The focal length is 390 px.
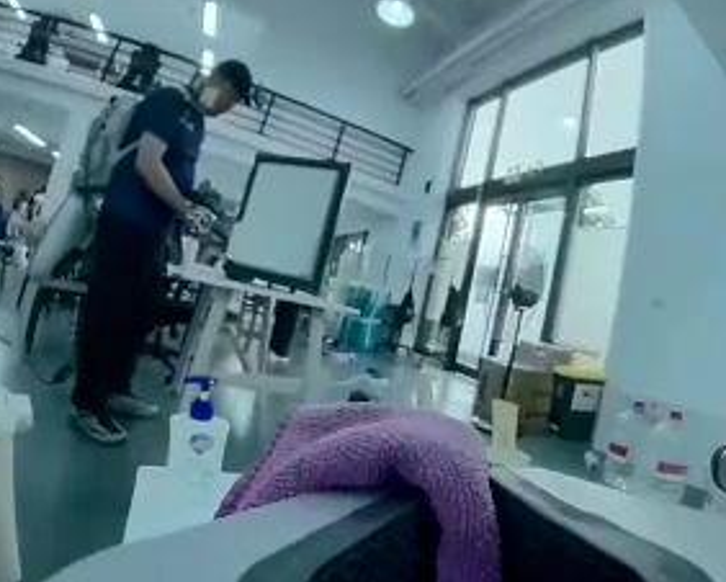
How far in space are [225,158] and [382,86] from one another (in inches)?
117.36

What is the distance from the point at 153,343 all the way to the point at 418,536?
303.9cm

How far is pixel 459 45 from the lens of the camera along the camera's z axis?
5522 millimetres

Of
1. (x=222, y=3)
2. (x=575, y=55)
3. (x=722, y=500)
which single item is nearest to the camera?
(x=722, y=500)

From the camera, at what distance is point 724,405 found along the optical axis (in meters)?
1.866

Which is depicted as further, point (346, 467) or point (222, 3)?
point (222, 3)

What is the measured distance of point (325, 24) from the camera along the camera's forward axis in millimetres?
5861

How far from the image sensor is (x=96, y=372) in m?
1.553

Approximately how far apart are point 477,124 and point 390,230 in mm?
2303

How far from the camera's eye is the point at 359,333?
5.439 meters

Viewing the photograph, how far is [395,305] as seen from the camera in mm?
6049

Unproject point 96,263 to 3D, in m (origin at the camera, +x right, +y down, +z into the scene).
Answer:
(-1.103, -0.101, 1.530)

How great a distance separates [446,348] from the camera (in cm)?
513.5

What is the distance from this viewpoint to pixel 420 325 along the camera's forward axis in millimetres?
5708

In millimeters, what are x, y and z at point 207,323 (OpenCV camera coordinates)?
(-513, 106, 1290)

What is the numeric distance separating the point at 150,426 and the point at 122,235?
2.803ft

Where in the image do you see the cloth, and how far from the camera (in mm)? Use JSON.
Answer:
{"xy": [446, 570], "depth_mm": 79}

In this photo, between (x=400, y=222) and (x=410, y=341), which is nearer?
(x=410, y=341)
